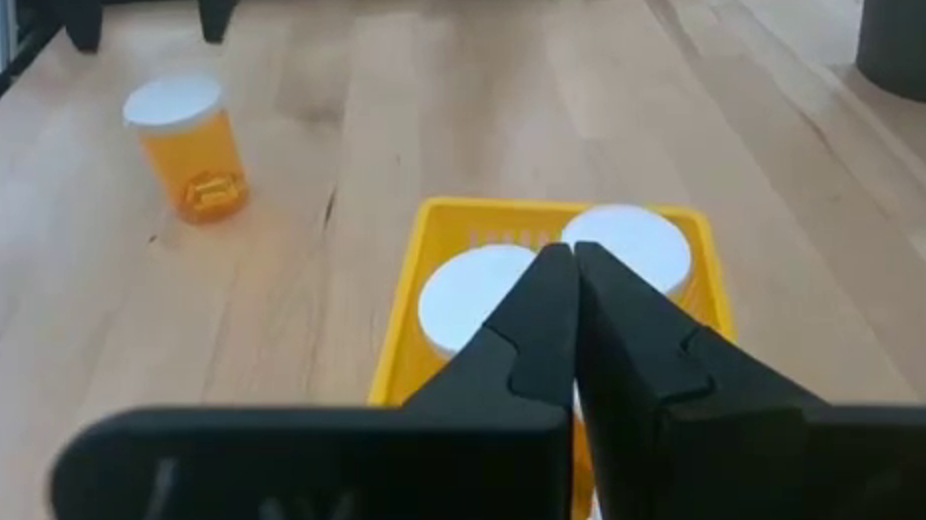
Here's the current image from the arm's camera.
real distance the basket seen at [463, 225] to the white cap seen at [175, 103] (centimeters) = 15.0
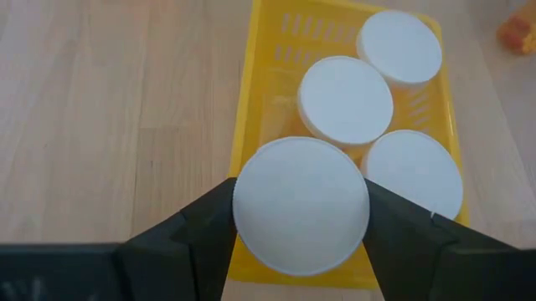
real distance the basket seen at [304, 30] to the white cap seen at [300, 196] (centimeters) = 12.1
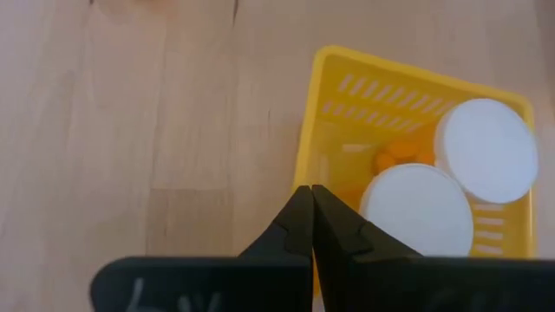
real distance the white cap seen at [484, 146] to the basket seen at [376, 98] (centimeters) = 5.3
